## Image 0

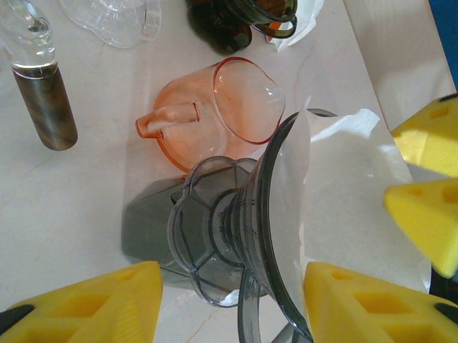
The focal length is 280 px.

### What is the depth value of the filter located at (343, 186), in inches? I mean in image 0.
5.3 in

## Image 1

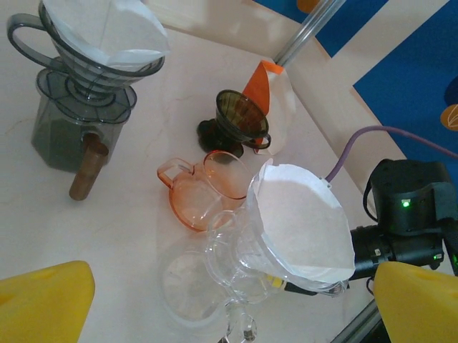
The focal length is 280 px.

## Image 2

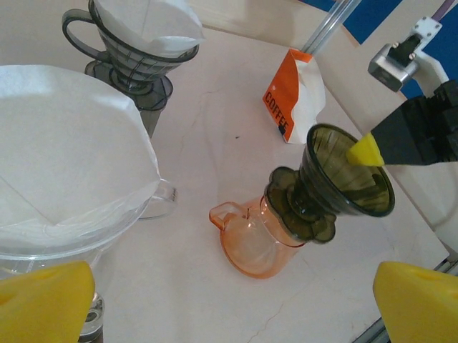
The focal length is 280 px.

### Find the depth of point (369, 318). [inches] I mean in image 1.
18.4 in

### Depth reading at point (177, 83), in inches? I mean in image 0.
10.2 in

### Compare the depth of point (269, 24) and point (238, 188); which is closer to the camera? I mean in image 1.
point (238, 188)

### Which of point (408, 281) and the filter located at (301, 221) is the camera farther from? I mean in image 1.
the filter located at (301, 221)

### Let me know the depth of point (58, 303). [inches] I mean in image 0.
2.6 in

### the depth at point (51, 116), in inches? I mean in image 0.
6.3 in

